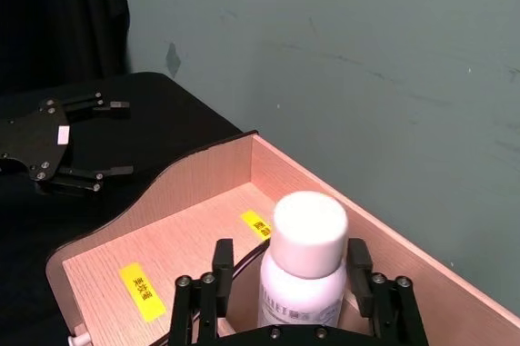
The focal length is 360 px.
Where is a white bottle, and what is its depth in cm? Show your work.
Pixel: (304, 275)
Endpoints: (263, 257), (344, 262)
Size in pixels = √((344 − 263)² + (262 − 257)²) = 81 px
True size ≈ 4.1 cm
Distance from the camera = focal length × true size ÷ size in pixels = 360 × 4.1 ÷ 81 = 18.2 cm
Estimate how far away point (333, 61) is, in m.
0.418
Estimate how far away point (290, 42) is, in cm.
46.5
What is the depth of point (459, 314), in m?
0.208
